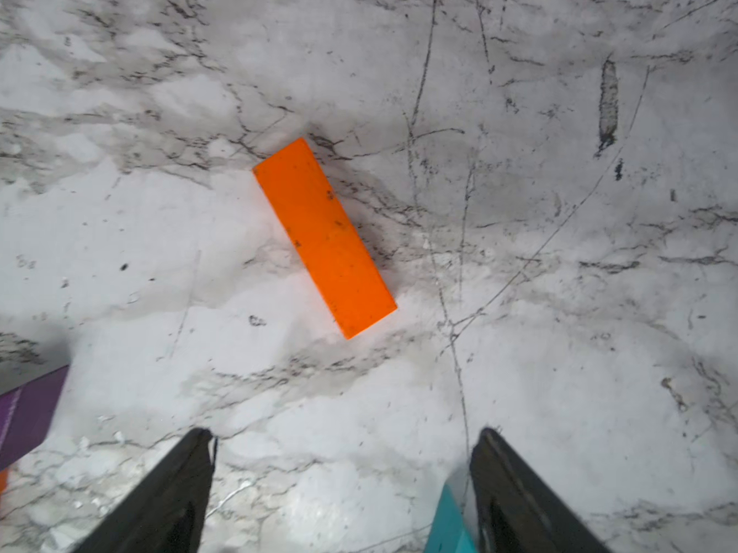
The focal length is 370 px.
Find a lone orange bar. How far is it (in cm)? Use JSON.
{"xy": [324, 236], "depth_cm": 17.6}
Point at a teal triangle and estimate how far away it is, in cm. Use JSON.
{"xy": [449, 542], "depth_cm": 16.7}
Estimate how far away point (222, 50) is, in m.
0.190
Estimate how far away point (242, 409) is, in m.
0.189
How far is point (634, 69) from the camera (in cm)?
19.0
